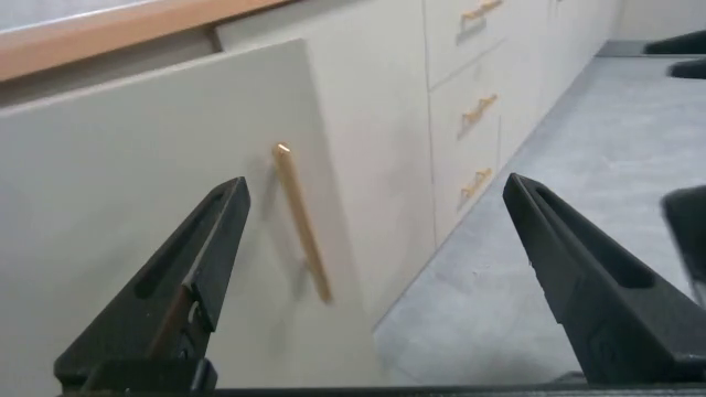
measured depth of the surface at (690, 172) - 133 centimeters
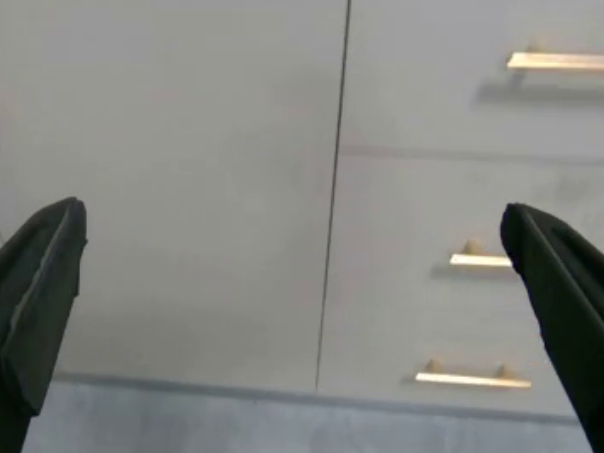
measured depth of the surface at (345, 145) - 56 centimeters
